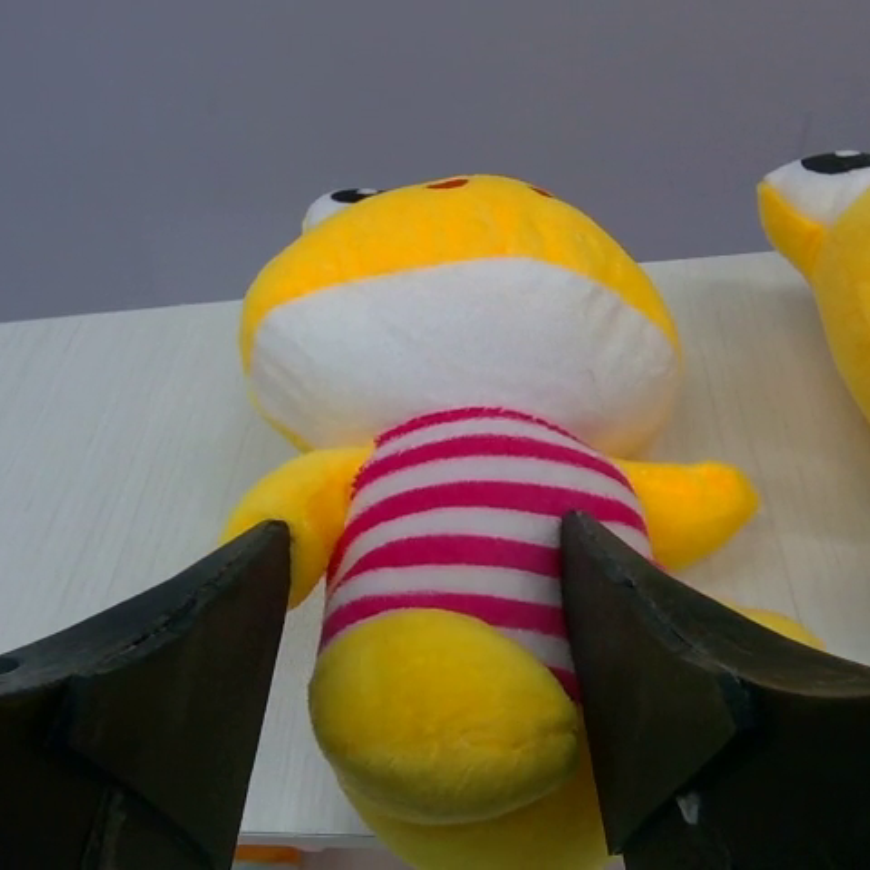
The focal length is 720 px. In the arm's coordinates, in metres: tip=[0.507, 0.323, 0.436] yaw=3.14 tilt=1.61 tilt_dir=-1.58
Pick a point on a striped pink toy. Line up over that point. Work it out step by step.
Striped pink toy: pixel (464, 493)
Going straight down, the gripper lands at: (423, 532)
Offset right in the image ~ 0.011 m
Offset up in the image ~ -0.002 m
Image right, in the arm's axes = (cos(yaw), sin(yaw)) = (cos(3.14), sin(3.14)) = (-1.000, 0.002)
Image up, in the arm's axes = (-sin(yaw), cos(yaw)) = (-0.002, -1.000)
Move = offset right * image right + offset up * image up = 0.011 * (-1.000, 0.002) + (-0.002) * (-0.002, -1.000) = (-0.011, 0.002) m
Goal = tip + move = (0.507, 0.323) + (-0.011, 0.002) = (0.496, 0.325) m
Distance to move = sqrt((-0.011)**2 + 0.002**2) = 0.011 m
Lined up before the move (within 0.02 m)? 0.011 < 0.02, so yes
